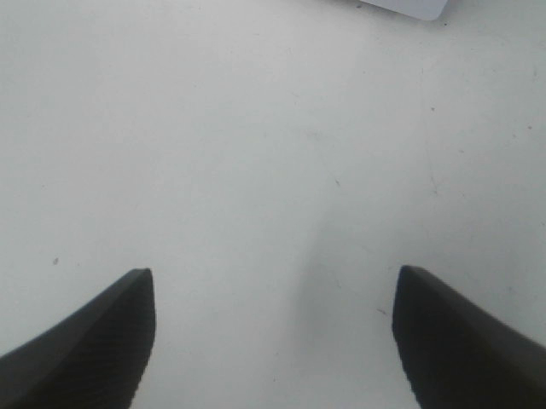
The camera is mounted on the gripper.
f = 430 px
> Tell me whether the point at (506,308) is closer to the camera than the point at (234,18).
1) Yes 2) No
1
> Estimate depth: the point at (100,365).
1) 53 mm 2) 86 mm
2
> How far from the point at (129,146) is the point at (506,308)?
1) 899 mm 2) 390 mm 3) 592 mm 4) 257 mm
4
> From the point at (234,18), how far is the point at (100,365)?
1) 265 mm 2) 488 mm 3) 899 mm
1
